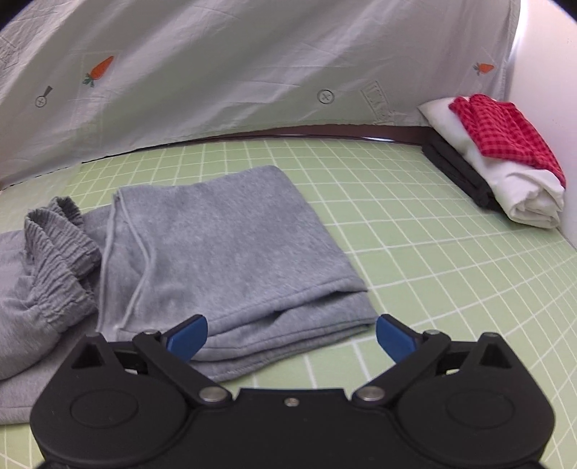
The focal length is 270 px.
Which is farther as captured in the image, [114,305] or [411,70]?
[411,70]

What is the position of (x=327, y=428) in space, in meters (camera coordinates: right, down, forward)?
(0.007, 0.037, 0.047)

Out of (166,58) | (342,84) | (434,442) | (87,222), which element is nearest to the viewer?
(434,442)

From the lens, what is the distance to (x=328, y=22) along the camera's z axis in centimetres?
34.9

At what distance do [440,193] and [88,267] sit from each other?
0.493 metres

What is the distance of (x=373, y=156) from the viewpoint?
48.8 cm

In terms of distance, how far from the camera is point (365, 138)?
0.562m

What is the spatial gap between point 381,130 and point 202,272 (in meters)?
0.513

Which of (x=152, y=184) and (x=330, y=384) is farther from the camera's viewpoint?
(x=152, y=184)

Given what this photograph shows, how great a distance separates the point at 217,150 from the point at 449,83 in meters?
0.553

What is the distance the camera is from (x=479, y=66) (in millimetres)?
426

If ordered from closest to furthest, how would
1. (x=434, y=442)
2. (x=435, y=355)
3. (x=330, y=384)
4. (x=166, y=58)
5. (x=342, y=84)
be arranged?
(x=434, y=442)
(x=435, y=355)
(x=330, y=384)
(x=166, y=58)
(x=342, y=84)

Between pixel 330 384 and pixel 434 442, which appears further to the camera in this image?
pixel 330 384

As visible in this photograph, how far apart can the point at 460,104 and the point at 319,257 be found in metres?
0.433

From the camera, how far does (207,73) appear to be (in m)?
0.383

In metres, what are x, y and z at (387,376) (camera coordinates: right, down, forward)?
(0.025, 0.034, 0.064)

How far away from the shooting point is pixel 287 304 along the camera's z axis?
200 mm

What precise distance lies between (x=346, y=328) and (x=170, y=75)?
0.480 m

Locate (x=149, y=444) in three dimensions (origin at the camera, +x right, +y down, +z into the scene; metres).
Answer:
(-0.028, 0.038, 0.037)

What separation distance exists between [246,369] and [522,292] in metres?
0.330

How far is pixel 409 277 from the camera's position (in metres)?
0.253

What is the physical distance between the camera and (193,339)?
0.362 ft

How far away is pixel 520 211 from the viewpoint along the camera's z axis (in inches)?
12.82
